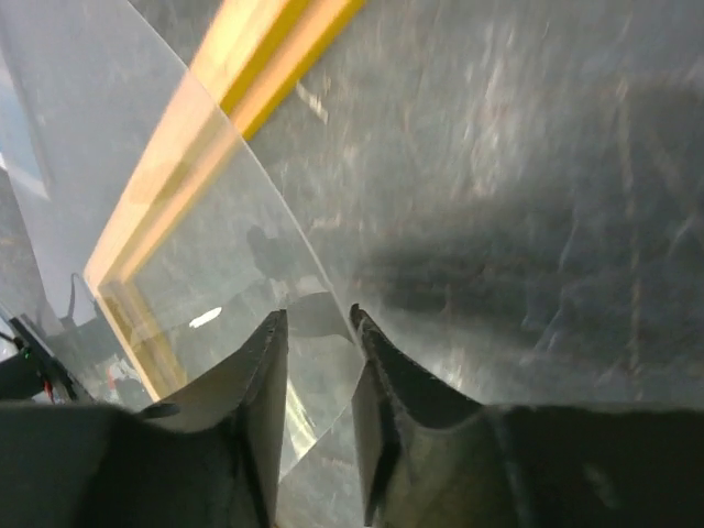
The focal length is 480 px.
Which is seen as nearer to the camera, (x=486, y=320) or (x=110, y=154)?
(x=486, y=320)

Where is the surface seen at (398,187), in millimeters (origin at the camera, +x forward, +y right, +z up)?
(130, 12, 21)

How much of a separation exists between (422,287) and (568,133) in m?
0.057

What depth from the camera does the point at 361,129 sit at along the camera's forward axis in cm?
13.0

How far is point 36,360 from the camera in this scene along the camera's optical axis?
606 mm

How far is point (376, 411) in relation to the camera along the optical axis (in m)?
0.083

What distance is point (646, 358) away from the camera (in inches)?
4.17

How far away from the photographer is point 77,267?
359 millimetres

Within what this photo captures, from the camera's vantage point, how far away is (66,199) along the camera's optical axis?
1.022ft

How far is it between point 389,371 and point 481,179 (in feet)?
0.167

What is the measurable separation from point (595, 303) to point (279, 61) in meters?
0.099

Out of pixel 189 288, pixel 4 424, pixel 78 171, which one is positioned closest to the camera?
pixel 4 424

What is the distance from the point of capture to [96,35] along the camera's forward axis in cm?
20.2

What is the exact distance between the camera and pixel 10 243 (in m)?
0.492

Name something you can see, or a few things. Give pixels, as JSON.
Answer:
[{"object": "clear pane", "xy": [222, 220]}]

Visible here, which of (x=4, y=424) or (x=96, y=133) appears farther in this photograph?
(x=96, y=133)

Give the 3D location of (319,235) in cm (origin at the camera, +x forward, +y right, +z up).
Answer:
(15.9, -1.1, 0.9)

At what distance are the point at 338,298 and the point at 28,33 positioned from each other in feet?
0.776
